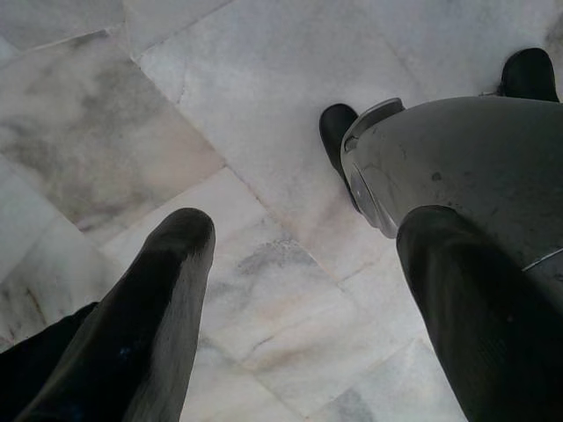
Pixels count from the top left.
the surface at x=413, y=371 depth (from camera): 69.2 cm
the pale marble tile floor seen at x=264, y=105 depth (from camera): 55.9 cm
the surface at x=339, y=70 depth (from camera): 54.1 cm
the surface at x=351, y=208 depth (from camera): 60.4 cm
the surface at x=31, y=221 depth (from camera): 64.1 cm
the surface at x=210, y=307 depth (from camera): 66.4 cm
